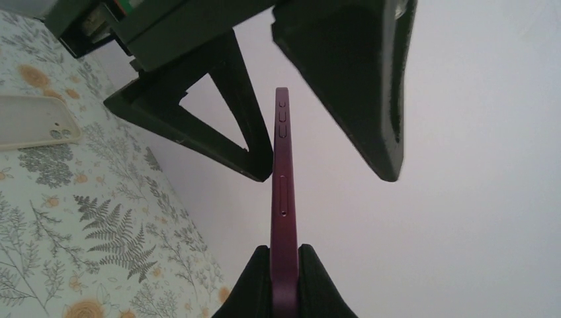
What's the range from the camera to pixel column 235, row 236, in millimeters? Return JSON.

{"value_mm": 567}

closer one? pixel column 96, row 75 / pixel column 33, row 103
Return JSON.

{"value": "pixel column 33, row 103"}

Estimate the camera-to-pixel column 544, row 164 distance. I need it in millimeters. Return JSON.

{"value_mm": 416}

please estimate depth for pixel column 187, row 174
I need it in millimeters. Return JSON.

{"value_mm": 572}

